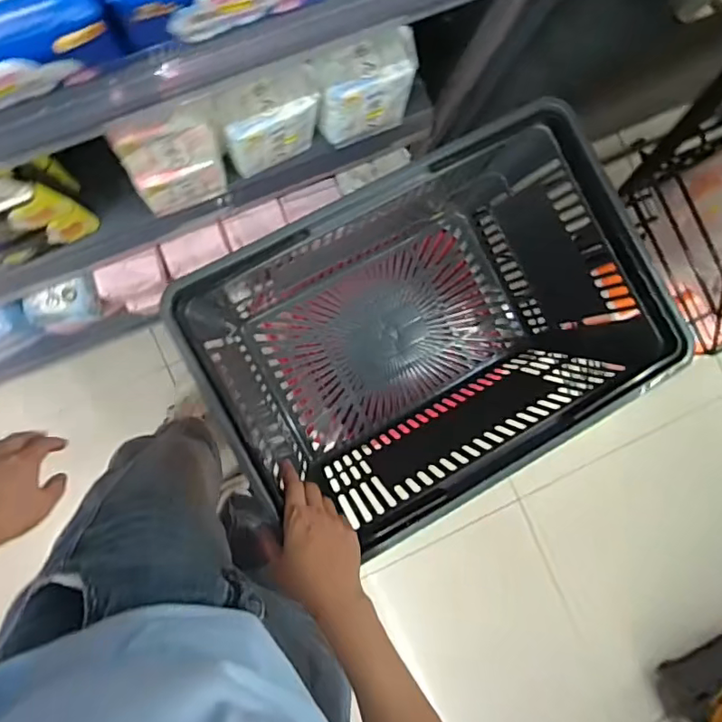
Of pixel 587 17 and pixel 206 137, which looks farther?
pixel 587 17

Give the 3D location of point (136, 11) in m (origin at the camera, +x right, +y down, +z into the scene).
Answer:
(-0.129, -0.201, 0.294)

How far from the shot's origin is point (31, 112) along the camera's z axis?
0.359 metres

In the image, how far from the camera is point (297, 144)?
675mm

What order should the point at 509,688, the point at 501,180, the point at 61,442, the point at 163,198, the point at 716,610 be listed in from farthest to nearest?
1. the point at 509,688
2. the point at 716,610
3. the point at 501,180
4. the point at 163,198
5. the point at 61,442

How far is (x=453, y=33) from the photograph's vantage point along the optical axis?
0.689 m

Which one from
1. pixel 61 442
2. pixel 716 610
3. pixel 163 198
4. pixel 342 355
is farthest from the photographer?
pixel 716 610

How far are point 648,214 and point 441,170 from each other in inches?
11.07

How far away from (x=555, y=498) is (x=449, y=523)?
0.860 ft

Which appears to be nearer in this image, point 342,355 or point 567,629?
point 342,355

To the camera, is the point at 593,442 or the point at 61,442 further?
the point at 593,442

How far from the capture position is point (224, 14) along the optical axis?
33.7 centimetres

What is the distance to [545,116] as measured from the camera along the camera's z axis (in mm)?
586

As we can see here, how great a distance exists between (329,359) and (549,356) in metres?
0.296

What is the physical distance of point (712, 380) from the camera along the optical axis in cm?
130.0

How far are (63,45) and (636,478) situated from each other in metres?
1.346

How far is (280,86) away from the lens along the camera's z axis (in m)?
0.594

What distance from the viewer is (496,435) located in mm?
608

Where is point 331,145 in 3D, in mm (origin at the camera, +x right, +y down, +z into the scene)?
(-39, -285, 698)

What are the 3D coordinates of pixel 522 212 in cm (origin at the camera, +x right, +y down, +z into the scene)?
(20.5, -19.3, 69.7)

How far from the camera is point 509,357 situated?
2.620 ft

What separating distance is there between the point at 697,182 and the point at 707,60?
0.228m

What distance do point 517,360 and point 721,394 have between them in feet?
2.659
